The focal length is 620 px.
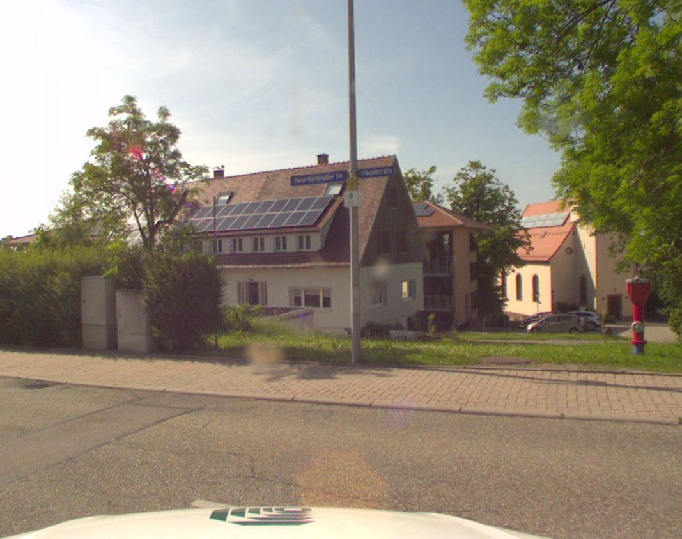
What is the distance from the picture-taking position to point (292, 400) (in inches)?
292

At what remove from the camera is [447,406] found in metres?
7.08

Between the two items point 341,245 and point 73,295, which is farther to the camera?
point 341,245

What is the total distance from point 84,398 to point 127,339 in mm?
4030

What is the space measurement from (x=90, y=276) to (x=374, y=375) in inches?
262

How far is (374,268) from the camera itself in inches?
1424

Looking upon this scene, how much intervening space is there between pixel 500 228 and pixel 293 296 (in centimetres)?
5254

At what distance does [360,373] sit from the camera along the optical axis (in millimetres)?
9068

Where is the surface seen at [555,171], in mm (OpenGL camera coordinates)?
(4019, 1868, -12742)

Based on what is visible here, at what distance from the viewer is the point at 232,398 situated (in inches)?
301

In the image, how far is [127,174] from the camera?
39.5 feet

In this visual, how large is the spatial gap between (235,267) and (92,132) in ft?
82.6

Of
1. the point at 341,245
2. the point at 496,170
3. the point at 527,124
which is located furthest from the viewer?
the point at 496,170

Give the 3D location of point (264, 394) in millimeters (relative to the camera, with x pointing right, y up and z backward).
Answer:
(-1025, -1576, -7894)

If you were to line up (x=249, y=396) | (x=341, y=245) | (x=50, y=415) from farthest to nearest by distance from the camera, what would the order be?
(x=341, y=245), (x=249, y=396), (x=50, y=415)

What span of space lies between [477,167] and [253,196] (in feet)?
152

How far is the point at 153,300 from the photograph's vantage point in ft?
37.5

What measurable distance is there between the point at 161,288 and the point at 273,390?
4258 mm

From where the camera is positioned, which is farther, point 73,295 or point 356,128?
point 73,295

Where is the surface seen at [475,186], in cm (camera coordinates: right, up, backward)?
(1637, 1046, -8273)

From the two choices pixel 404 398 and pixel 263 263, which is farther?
pixel 263 263

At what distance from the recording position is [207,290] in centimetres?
1186

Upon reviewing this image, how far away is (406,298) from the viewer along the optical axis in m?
41.1
